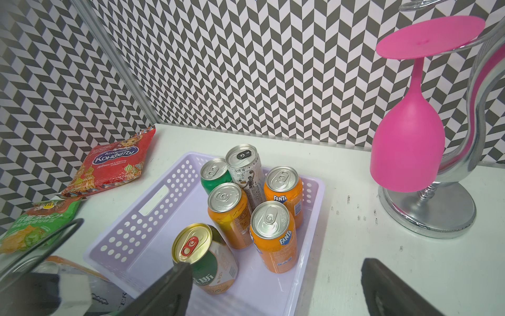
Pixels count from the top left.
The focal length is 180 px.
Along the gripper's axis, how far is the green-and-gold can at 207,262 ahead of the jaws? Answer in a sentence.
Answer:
For the fingertips to be even with the green-and-gold can at 207,262, the arm must advance 8.9 cm.
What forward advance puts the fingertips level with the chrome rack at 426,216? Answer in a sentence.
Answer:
Along where the gripper points, the separation between its tips and the chrome rack at 426,216 is 17.9 cm.
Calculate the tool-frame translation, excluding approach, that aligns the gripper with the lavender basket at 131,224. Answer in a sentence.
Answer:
To line the gripper up with the lavender basket at 131,224 in its own frame, it should move 26.6 cm left and 16.1 cm down.
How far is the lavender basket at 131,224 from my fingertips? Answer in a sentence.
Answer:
Right now, the lavender basket at 131,224 is 36.6 cm from the gripper tips.
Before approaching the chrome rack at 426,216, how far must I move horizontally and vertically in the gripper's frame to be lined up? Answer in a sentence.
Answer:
The sideways and vertical offset from the gripper's axis to the chrome rack at 426,216 is 27.7 cm right and 12.4 cm down.
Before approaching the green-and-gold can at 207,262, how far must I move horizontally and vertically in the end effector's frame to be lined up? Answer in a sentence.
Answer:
The in-plane displacement from the gripper axis to the green-and-gold can at 207,262 amounts to 7.8 cm left and 12.0 cm down.
